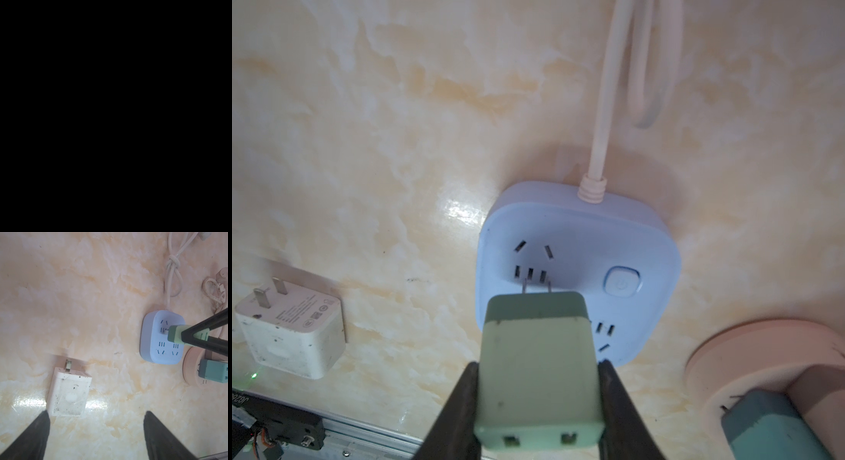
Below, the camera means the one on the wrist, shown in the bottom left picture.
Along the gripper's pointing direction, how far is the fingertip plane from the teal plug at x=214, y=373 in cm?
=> 16.1 cm
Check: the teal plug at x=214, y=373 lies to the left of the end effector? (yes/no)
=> no
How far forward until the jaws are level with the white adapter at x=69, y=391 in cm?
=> 7.1 cm
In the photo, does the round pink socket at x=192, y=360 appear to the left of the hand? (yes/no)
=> no
